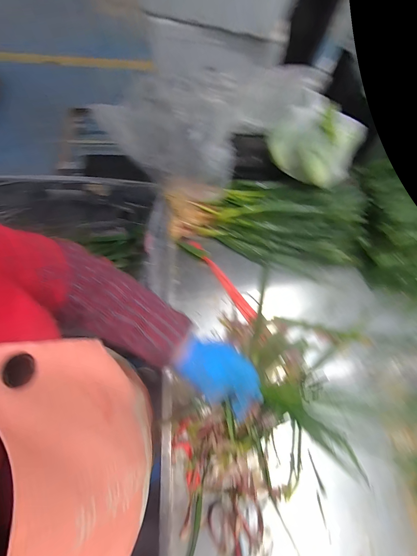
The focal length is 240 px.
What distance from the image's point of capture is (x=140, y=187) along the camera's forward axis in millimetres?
701

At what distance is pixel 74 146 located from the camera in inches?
72.28

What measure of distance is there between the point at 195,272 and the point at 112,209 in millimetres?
371

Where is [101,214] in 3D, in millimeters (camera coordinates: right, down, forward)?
(-352, -209, 792)

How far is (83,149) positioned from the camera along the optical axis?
6.174 ft

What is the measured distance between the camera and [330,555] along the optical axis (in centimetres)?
43.7

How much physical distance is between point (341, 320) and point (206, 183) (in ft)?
1.56

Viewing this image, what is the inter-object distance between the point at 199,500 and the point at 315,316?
44.8 centimetres

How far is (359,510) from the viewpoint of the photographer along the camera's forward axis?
460 mm

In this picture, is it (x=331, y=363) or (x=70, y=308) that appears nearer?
(x=70, y=308)

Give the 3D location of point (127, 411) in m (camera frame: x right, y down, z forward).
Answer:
(-0.096, 0.159, 0.286)

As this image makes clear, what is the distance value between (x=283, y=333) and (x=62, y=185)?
2.339ft

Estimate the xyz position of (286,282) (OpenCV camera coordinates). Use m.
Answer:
(0.203, 0.013, 0.626)

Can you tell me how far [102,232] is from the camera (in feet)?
2.84

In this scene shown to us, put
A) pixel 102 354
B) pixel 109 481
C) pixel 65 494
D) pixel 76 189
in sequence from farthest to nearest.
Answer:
pixel 76 189 > pixel 102 354 > pixel 109 481 > pixel 65 494

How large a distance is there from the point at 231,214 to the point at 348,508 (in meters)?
0.67

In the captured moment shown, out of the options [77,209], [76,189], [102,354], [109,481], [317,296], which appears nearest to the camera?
[109,481]

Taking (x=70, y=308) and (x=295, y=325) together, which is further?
(x=295, y=325)

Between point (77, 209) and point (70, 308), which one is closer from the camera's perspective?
point (70, 308)

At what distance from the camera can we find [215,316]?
583 millimetres

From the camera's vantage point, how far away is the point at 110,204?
2.450ft

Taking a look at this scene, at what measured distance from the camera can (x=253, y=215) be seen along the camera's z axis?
64.4 cm

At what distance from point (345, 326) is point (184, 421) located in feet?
1.40
